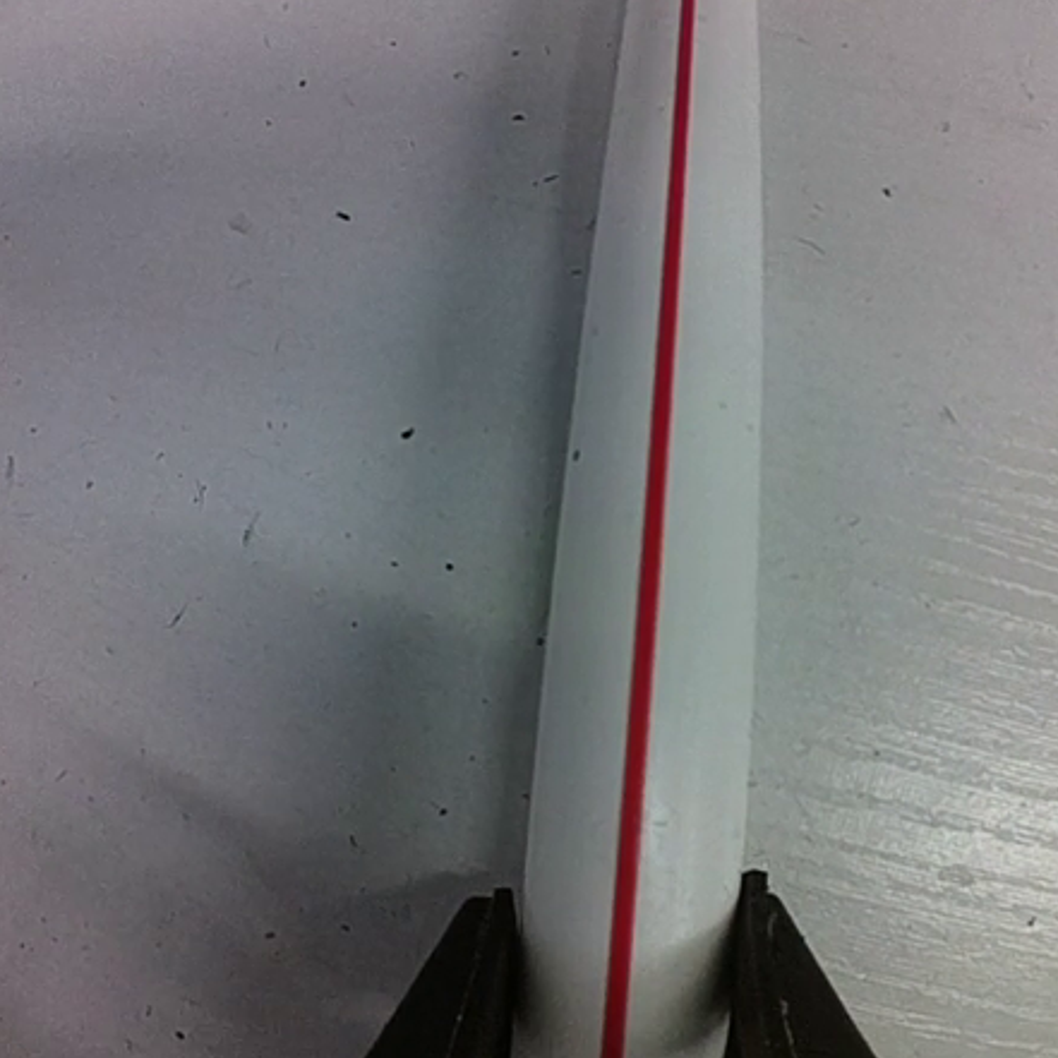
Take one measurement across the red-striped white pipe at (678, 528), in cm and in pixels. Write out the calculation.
Actual span ≈ 2.7 cm
Edges: (561, 517), (757, 537)
Span in the image = √((757 - 561)² + (537 - 517)²) = 197 px
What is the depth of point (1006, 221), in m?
0.130
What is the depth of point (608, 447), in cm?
11.5
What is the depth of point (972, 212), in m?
0.131
